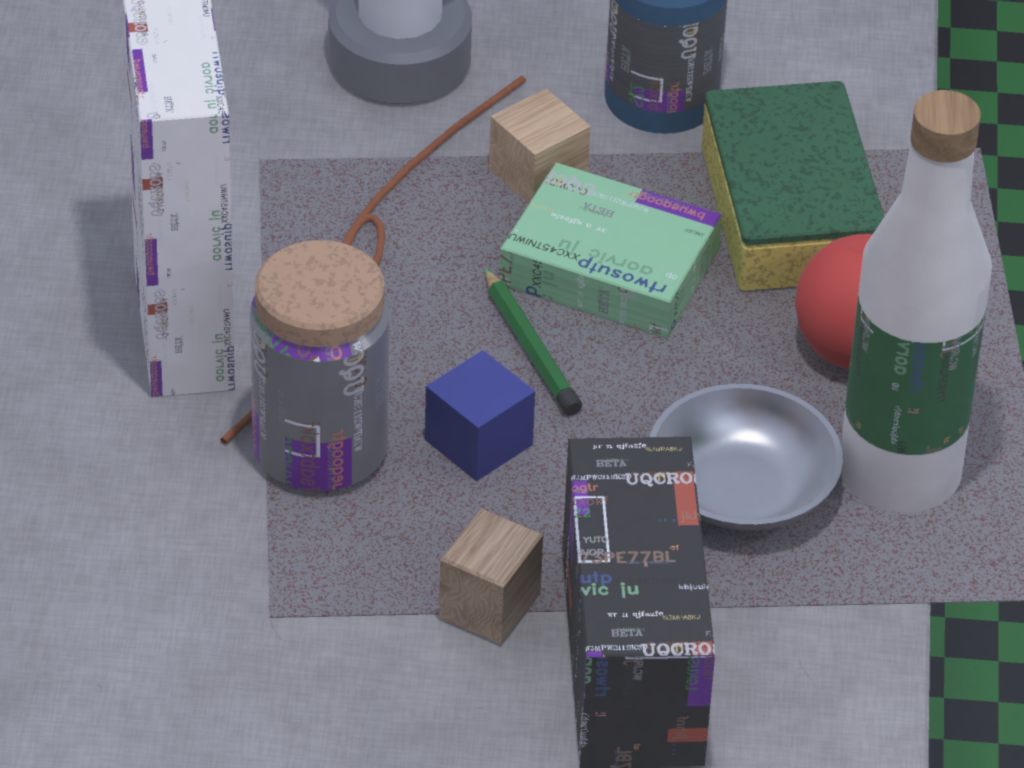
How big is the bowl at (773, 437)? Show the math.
Actual size ≈ 6.9 cm
Endpoints: (696, 484), (818, 411)
Size in the image = √((818 - 696)² + (484 - 411)²) = 142 px
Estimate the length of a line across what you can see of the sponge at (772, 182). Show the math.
Actual size ≈ 8.0 cm
Endpoints: (715, 198), (866, 158)
Size in the image = √((866 - 715)² + (198 - 158)²) = 156 px
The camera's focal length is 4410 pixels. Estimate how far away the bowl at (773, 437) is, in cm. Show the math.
Depth = focal length · actual size / size in the image = 4410 · 6.9 / 142 = 214.3 cm
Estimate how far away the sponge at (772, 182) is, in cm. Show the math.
Depth = focal length · actual size / size in the image = 4410 · 8.0 / 156 = 226.2 cm
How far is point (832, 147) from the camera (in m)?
2.25
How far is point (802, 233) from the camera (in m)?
2.20
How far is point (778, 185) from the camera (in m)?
2.23
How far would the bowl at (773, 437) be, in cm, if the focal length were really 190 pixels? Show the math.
Depth = focal length · actual size / size in the image = 190 · 6.9 / 142 = 9.2 cm
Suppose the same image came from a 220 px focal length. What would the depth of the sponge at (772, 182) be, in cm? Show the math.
Depth = focal length · actual size / size in the image = 220 · 8.0 / 156 = 11.3 cm
